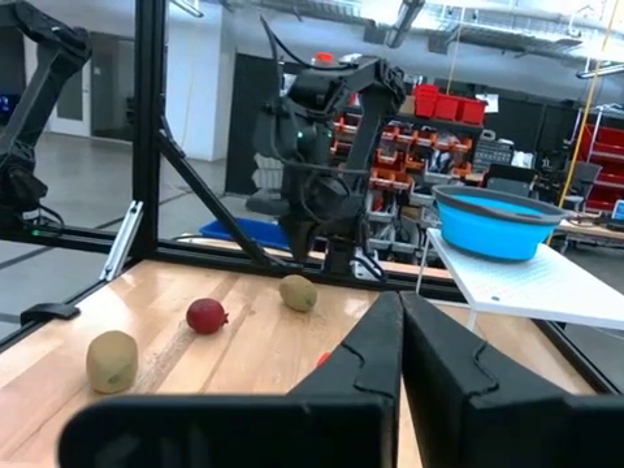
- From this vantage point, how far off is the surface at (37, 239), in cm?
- Roughly 81.6 centimetres
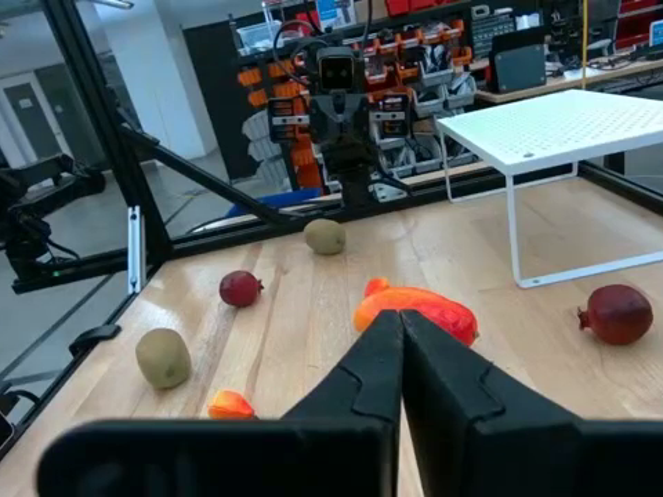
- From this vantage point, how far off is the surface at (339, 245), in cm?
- Roughly 64.7 centimetres
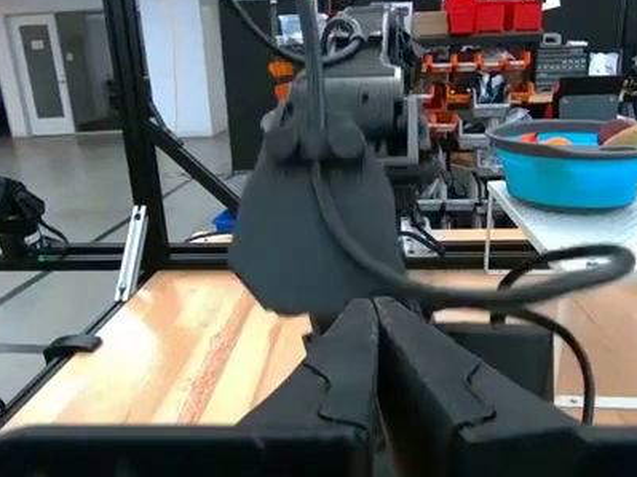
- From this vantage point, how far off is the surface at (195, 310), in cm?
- Roughly 69.0 centimetres
